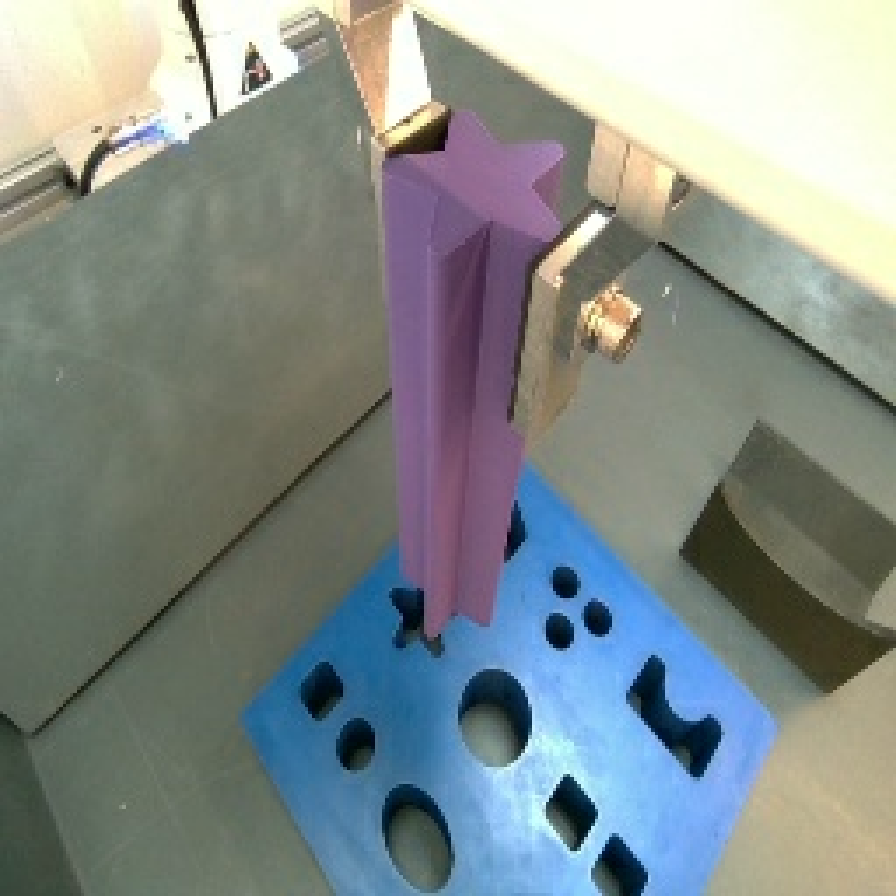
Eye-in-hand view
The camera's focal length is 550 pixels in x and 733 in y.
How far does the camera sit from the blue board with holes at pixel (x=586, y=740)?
The camera is 0.318 m from the blue board with holes at pixel (x=586, y=740).
